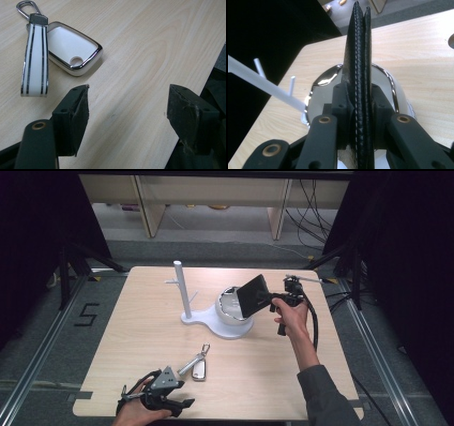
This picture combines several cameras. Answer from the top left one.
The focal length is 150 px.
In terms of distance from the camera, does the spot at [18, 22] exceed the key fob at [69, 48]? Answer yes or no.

yes

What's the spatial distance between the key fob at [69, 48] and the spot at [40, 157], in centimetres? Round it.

11 centimetres

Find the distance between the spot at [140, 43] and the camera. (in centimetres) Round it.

18 centimetres

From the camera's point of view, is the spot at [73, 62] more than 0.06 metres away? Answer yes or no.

yes

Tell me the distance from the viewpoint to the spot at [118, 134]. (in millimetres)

130 millimetres

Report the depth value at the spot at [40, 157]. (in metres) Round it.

0.05 metres

